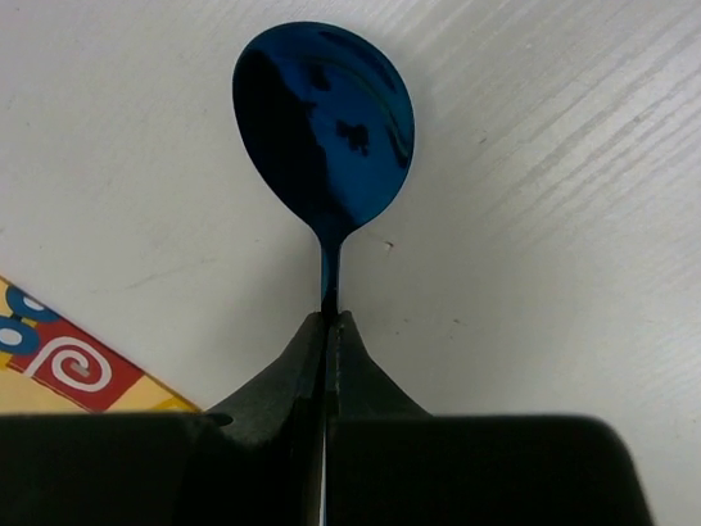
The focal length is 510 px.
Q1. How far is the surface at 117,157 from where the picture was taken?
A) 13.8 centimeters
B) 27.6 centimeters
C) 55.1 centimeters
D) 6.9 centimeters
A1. A

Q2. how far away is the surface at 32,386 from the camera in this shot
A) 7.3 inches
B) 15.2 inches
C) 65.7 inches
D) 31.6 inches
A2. A

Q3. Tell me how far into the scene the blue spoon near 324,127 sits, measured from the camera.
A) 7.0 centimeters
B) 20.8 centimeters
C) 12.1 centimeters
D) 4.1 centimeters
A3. C

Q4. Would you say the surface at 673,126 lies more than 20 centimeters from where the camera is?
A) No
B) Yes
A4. A

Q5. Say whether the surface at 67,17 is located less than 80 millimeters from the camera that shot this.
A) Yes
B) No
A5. B

